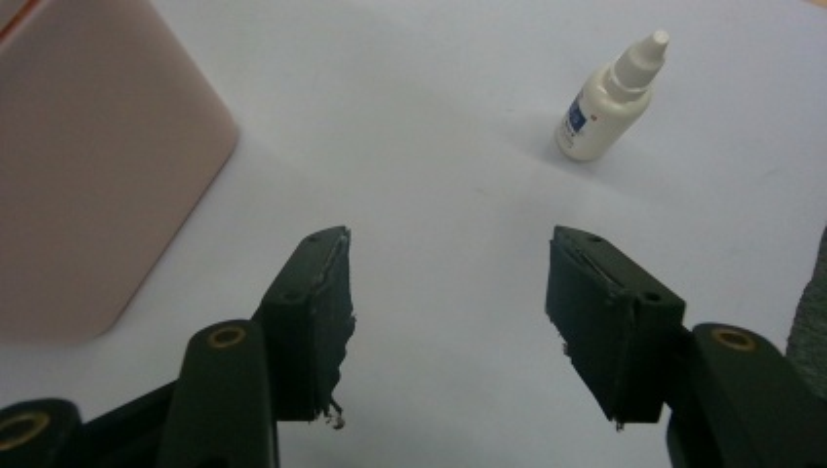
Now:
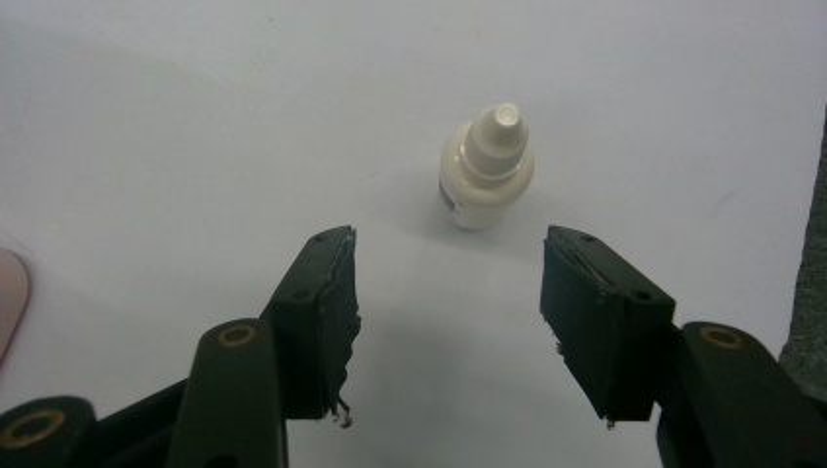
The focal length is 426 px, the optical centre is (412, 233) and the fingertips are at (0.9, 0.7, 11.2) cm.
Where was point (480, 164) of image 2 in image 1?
[627, 77]
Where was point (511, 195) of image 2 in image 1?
[635, 114]
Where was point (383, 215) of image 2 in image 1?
[511, 142]
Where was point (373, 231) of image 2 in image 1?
[500, 154]
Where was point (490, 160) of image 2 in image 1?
[637, 73]
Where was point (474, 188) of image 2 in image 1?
[612, 101]
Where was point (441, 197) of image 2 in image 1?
[567, 125]
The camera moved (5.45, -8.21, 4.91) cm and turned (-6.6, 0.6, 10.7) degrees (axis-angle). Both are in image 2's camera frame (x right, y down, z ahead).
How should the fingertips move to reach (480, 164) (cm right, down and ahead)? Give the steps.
Match in image 1: (627, 77)
Lens distortion: small
Corrected for the turn = (627, 77) rotated by (6.6, -0.6, -10.7) degrees = (594, -20)
Parallax in y = -20 - 164 = -184 px
Pixels from centre = -20 - 233 = -253 px
Depth = (focal length * move down - pixels from centre * move ahead) / parallax = (426 * (-8.21) - (-253) * 4.91) / (-184) = (-3497.46 - (-1242.23)) / (-184) = -2255.23 / (-184) = 12.3 cm
Right of the camera = (x - centre x) * depth / focal length = (480 - 412) * 12.3 / 426 = 2.0 cm
Down from the camera = (y - centre y) * depth / focal length = (164 - 233) * 12.3 / 426 = -2.0 cm
From the fingertips = (right, down, depth) - fingertips = (2.0, -2.0, 12.3) - (0.9, 0.7, 11.2) = (1.1, -2.7, 1.1) cm
Between the fingers? no
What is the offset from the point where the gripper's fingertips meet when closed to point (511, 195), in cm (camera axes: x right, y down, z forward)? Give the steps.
Match in image 1: (635, 114)
Lens distortion: small
Corrected for the turn = (635, 114) rotated by (6.6, -0.6, -10.7) degrees = (608, 19)
Parallax in y = 19 - 195 = -176 px
Pixels from centre = 19 - 233 = -214 px
Depth = (focal length * move down - pixels from centre * move ahead) / parallax = (426 * (-8.21) - (-214) * 4.91) / (-176) = (-3497.46 - (-1050.74)) / (-176) = -2446.72 / (-176) = 13.9 cm
Right of the camera = (x - centre x) * depth / focal length = (511 - 412) * 13.9 / 426 = 3.2 cm
Down from the camera = (y - centre y) * depth / focal length = (195 - 233) * 13.9 / 426 = -1.2 cm
From the fingertips = (right, down, depth) - fingertips = (3.2, -1.2, 13.9) - (0.9, 0.7, 11.2) = (2.3, -1.9, 2.7) cm
Between the fingers? no
